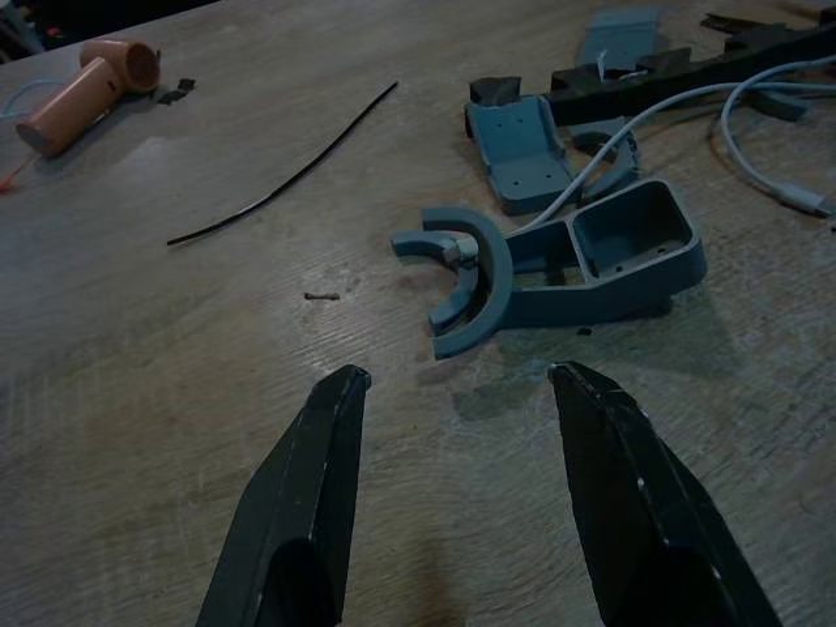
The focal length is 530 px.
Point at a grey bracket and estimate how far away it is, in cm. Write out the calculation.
Position in the image: (515, 133)
Edges: (486, 164), (558, 137)
Size in pixels = √((558 − 486)² + (164 − 137)²) = 77 px
Real size ≈ 4.0 cm
Distance from the camera = focal length × real size / size in pixels = 530 × 4.0 / 77 = 27.5 cm
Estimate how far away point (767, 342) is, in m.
0.201
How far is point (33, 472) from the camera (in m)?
0.205
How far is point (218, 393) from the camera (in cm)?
21.7
